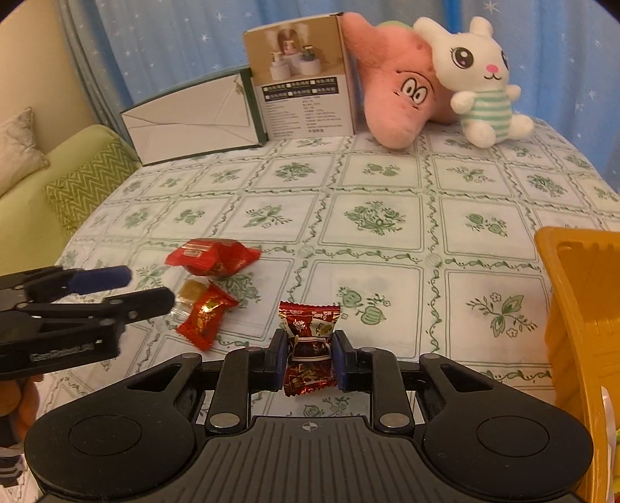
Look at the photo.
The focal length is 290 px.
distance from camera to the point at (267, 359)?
9.7 cm
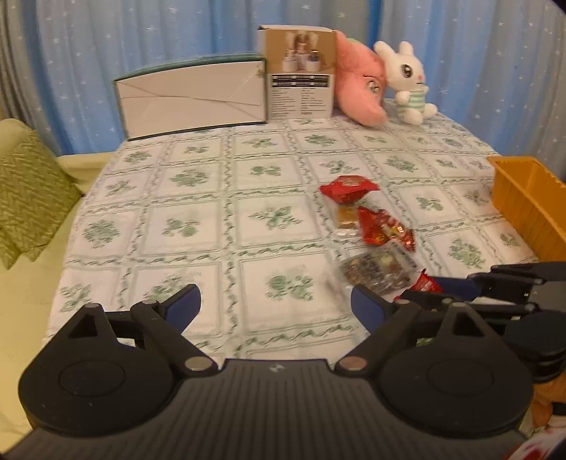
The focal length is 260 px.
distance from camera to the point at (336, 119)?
49.4 cm
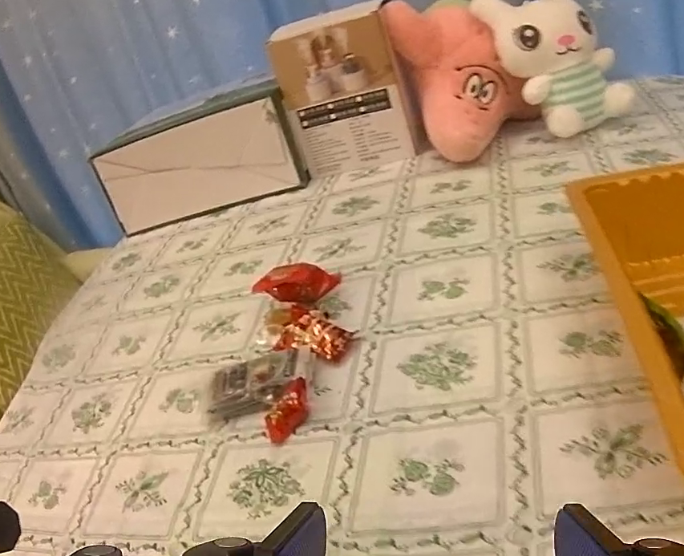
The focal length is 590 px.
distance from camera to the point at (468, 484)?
30.1 cm
